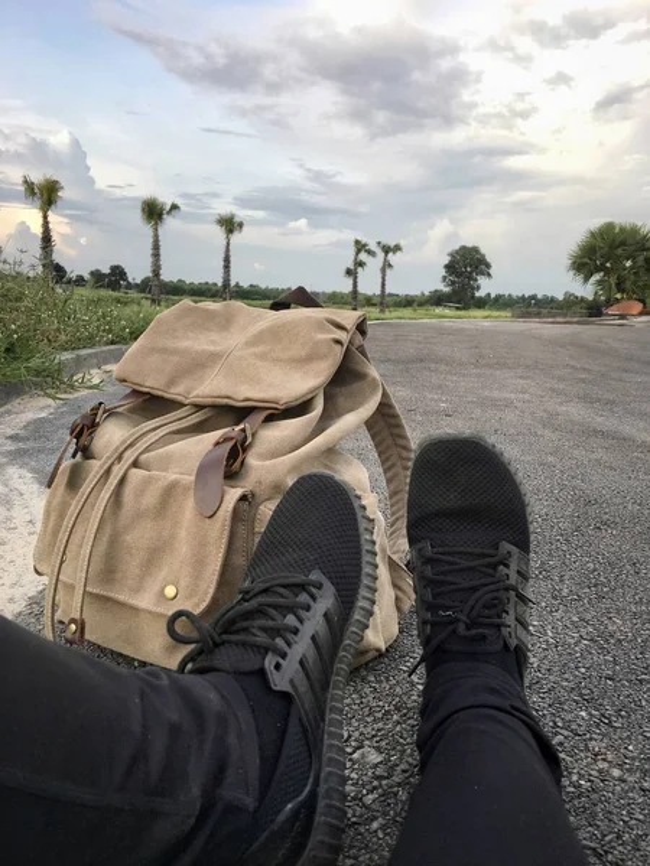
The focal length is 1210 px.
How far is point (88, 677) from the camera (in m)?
0.823
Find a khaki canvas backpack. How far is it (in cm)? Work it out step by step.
Pixel: (214, 469)
Edge pixels: (46, 614), (364, 337)
Size in the image = sqrt((364 - 46)^2 + (614 - 337)^2) = 422 px
Real size ≈ 40.0 cm
Distance = focal length * real size / size in the image = 1210 * 40.0 / 422 = 114.7 cm
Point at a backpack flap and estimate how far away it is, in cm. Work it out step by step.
Pixel: (240, 355)
Edge pixels: (119, 364), (364, 332)
Size in the image = sqrt((364 - 119)^2 + (364 - 332)^2) = 247 px
Real size ≈ 25.1 cm
Distance = focal length * real size / size in the image = 1210 * 25.1 / 247 = 123.0 cm
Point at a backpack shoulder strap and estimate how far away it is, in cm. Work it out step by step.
Pixel: (390, 458)
Edge pixels: (358, 334), (405, 556)
Size in the image = sqrt((405 - 358)^2 + (556 - 334)^2) = 227 px
Real size ≈ 25.3 cm
Distance = focal length * real size / size in the image = 1210 * 25.3 / 227 = 134.9 cm
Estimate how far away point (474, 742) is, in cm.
90.6
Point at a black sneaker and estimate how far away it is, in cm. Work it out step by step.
Pixel: (470, 554)
Edge pixels: (455, 436), (481, 658)
Size in the image = sqrt((481 - 455)^2 + (658 - 436)^2) = 224 px
Real size ≈ 21.2 cm
Distance = focal length * real size / size in the image = 1210 * 21.2 / 224 = 114.5 cm
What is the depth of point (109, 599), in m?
1.117
